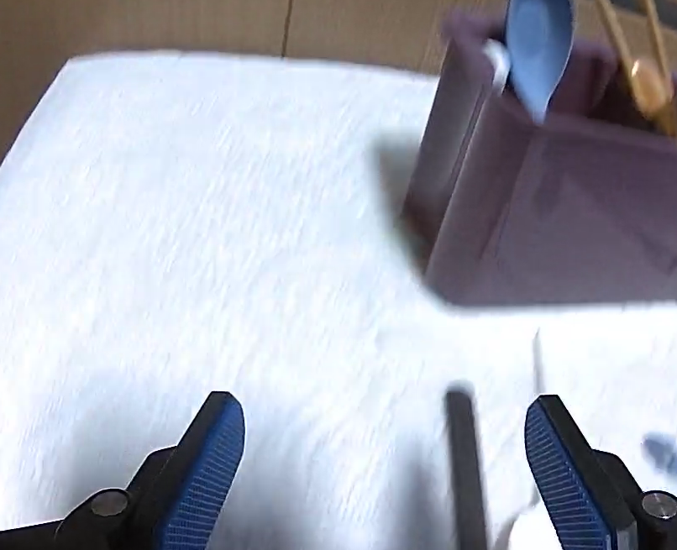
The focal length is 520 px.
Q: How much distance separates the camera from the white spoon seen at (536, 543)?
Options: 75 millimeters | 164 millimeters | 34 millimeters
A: 164 millimeters
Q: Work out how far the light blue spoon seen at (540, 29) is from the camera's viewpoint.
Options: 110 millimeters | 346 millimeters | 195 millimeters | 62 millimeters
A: 195 millimeters
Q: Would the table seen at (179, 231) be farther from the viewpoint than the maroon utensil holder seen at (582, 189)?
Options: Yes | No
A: Yes
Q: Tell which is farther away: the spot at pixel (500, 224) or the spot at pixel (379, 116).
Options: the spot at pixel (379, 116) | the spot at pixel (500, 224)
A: the spot at pixel (379, 116)
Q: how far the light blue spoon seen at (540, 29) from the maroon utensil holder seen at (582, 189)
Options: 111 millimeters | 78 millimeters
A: 78 millimeters
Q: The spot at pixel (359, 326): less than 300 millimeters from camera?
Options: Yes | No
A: Yes
